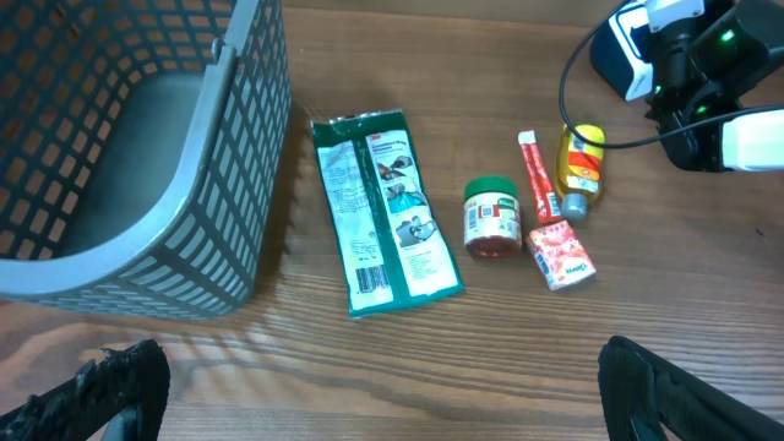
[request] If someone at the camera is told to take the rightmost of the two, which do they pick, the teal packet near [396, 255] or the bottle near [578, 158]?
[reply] The bottle
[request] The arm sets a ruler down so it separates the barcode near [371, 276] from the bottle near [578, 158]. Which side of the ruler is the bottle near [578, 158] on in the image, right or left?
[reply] Right
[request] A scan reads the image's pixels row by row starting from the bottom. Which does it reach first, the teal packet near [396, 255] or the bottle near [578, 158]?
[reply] The teal packet
